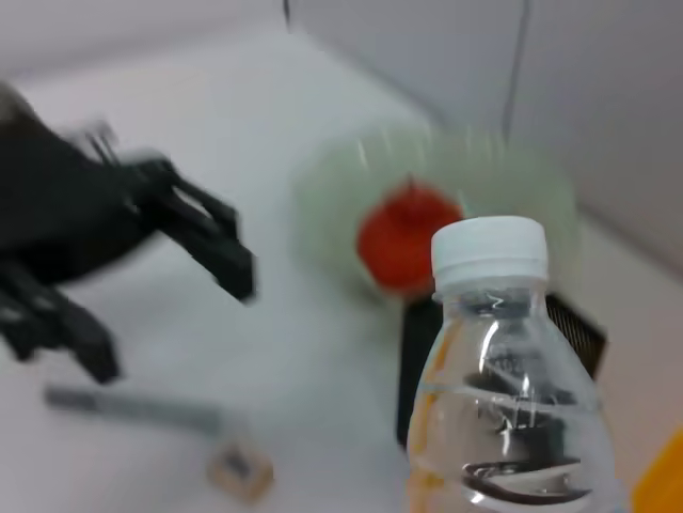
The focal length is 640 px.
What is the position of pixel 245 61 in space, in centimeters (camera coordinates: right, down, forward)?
(-12.1, -23.2, 76.9)

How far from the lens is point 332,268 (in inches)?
19.72

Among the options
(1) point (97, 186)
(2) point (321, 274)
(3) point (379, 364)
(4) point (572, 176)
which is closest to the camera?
(1) point (97, 186)

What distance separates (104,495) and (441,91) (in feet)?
1.64

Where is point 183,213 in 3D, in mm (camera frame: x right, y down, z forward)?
(-80, -22, 312)

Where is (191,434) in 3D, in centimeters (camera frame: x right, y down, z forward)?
(-9.4, 10.6, 39.0)

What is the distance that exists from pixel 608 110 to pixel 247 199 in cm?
30.8

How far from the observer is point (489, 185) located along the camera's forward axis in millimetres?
546

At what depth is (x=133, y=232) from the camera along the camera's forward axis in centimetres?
30.9

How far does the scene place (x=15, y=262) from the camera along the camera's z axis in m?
0.27

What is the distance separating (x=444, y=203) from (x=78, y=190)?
0.26m

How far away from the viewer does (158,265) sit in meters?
0.50

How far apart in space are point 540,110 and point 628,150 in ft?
0.30

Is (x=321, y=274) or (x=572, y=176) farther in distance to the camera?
(x=572, y=176)

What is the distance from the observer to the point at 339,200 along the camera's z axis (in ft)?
1.75

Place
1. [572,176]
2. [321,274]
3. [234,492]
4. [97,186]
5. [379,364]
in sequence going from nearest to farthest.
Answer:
[97,186] < [234,492] < [379,364] < [321,274] < [572,176]

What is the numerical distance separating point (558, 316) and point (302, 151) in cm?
35.9

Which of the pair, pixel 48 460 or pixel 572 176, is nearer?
pixel 48 460

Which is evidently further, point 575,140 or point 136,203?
point 575,140

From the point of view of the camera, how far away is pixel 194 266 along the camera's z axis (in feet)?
1.64

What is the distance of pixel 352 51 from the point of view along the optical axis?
0.79 meters

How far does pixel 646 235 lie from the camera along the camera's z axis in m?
0.53

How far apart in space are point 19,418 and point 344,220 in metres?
0.27
